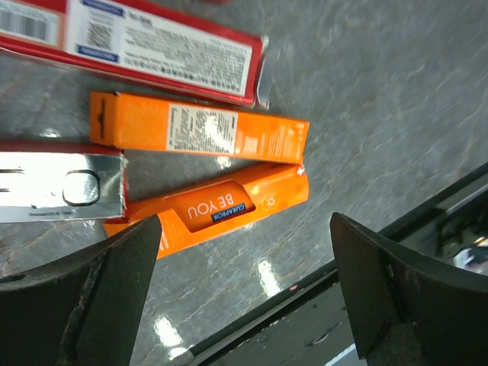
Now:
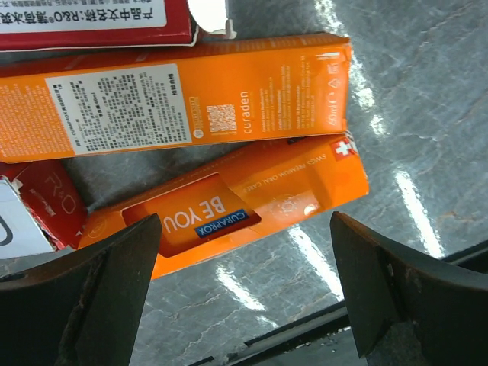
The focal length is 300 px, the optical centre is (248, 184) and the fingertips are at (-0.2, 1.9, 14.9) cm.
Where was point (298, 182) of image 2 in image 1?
[277, 188]
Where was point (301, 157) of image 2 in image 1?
[281, 173]
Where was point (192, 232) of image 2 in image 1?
[209, 217]
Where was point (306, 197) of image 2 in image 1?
[280, 197]
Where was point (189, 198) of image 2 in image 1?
[211, 194]
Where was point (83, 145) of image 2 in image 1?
[173, 144]
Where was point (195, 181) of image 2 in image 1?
[217, 183]
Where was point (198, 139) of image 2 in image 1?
[236, 154]
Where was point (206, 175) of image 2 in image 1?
[225, 180]
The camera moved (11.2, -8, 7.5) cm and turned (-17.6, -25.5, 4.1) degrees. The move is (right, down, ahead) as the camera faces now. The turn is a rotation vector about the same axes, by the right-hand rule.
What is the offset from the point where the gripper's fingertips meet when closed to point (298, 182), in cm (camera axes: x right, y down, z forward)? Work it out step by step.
In image 1: (277, 188)
Lens distortion: small
Corrected for the turn = (277, 188) rotated by (17.6, 25.5, -4.1) degrees = (432, 76)
Shift in x = 432 - 298 = 134 px
Pixels from centre = 432 - 248 = 184 px
Depth = (focal length · move right - pixels from centre · move ahead) / shift = (300 · 11.2 - 184 · 7.5) / 134 = (3360 - 1380) / 134 = 1980 / 134 = 14.8 cm
Right of the camera = (x - centre x) · depth / focal length = (298 - 248) · 14.8 / 300 = 2.5 cm
Down from the camera = (y - centre y) · depth / focal length = (182 - 184) · 14.8 / 300 = -0.1 cm
From the fingertips = (right, down, depth) - fingertips = (2.5, -0.1, 14.8) - (-0.2, 1.9, 14.9) = (2.7, -2.0, -0.1) cm
Between the fingers? maybe
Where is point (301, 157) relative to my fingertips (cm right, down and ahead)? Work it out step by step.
In image 1: (281, 173)
Lens distortion: small
Corrected for the turn = (281, 173) rotated by (17.6, 25.5, -4.1) degrees = (438, 55)
Shift in x = 438 - 301 = 137 px
Pixels from centre = 438 - 248 = 190 px
Depth = (focal length · move right - pixels from centre · move ahead) / shift = (300 · 11.2 - 190 · 7.5) / 137 = (3360 - 1425) / 137 = 1935 / 137 = 14.1 cm
Right of the camera = (x - centre x) · depth / focal length = (301 - 248) · 14.1 / 300 = 2.5 cm
Down from the camera = (y - centre y) · depth / focal length = (157 - 184) · 14.1 / 300 = -1.3 cm
From the fingertips = (right, down, depth) - fingertips = (2.5, -1.3, 14.1) - (-0.2, 1.9, 14.9) = (2.7, -3.2, -0.8) cm
Between the fingers? no
